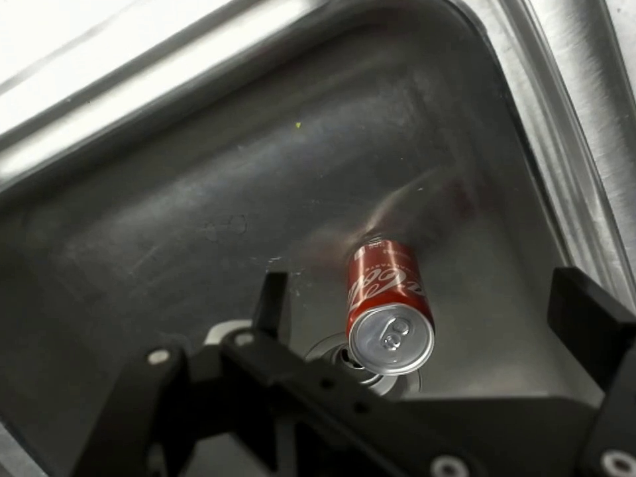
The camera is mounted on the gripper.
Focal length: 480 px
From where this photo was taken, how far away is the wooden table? wooden table not found
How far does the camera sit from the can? 12.5 inches
